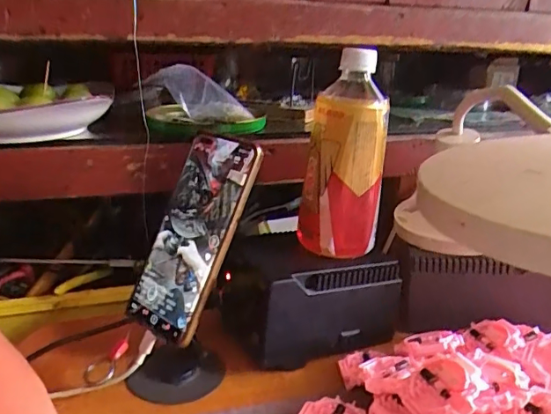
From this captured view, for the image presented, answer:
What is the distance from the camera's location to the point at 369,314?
1.557 feet

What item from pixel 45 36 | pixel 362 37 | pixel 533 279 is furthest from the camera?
pixel 362 37

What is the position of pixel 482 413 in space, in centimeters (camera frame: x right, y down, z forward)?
(13.4, 13.3, 33.2)

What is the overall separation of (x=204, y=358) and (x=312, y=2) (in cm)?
38.2

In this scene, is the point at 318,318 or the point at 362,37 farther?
the point at 362,37

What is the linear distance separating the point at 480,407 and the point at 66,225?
1.843 feet

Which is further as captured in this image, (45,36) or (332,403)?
(45,36)

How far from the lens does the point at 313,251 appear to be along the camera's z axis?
477 millimetres

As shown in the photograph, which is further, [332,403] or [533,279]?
[533,279]

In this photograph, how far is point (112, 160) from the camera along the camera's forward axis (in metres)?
0.494

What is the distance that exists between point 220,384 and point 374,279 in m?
0.164

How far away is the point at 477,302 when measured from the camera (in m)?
0.500

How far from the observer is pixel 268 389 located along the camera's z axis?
43.3 centimetres

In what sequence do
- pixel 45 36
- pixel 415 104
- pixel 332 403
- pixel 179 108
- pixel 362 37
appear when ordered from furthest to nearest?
pixel 415 104 → pixel 179 108 → pixel 362 37 → pixel 45 36 → pixel 332 403

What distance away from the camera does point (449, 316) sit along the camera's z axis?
1.669 ft

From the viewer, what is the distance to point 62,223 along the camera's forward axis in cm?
69.8

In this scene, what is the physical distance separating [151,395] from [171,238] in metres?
0.128

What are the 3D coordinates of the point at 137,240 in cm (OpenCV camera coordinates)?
(-19.0, 4.7, 70.9)

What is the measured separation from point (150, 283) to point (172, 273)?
2.6 cm

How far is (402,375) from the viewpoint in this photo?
1.254 ft

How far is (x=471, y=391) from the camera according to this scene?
33.2 centimetres

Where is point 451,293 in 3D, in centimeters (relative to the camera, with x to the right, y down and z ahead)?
(17.2, 8.4, 50.1)

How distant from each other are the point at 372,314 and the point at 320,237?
0.086 m
